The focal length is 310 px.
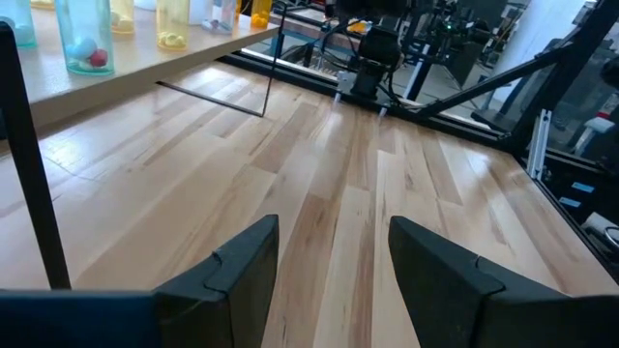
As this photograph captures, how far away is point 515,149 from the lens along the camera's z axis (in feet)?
2.290

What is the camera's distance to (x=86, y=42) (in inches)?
6.47

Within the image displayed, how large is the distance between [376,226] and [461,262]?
0.301 meters

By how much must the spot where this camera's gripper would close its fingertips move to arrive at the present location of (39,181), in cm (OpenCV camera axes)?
(-13.3, -1.7, 3.0)

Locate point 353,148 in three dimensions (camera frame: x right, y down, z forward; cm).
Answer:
(7.0, -4.7, 52.6)

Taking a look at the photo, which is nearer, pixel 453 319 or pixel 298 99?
pixel 453 319

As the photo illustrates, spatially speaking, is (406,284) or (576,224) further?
(576,224)

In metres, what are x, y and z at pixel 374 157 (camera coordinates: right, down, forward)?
(0.104, -0.032, 0.518)

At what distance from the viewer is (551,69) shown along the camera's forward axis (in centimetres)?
61.9

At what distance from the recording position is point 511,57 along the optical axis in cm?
408.2

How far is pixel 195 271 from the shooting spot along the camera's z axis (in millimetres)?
66

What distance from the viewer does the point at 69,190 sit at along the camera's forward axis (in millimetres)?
293

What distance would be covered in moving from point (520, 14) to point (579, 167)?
14.306 feet

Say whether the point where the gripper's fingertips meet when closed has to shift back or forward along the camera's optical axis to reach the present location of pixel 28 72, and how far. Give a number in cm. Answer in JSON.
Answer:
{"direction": "forward", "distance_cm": 4.4}

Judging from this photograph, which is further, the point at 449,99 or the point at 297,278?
the point at 449,99

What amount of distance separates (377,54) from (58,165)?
591mm

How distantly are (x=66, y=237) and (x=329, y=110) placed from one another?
491 millimetres

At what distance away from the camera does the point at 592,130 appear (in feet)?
5.311

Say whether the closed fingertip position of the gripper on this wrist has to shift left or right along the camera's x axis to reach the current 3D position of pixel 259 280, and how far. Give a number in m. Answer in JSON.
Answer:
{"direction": "left", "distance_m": 0.023}

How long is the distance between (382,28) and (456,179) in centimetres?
35.4

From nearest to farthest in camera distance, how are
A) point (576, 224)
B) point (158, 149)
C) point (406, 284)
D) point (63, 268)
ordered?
point (406, 284)
point (63, 268)
point (158, 149)
point (576, 224)

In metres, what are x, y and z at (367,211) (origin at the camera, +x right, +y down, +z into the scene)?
(0.069, 0.043, 0.388)

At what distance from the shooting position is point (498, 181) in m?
0.562

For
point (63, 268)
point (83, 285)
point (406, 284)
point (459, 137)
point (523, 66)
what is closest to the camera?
point (406, 284)

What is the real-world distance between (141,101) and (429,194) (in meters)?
0.453

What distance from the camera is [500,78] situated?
0.633 meters

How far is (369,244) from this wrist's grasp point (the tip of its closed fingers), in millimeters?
241
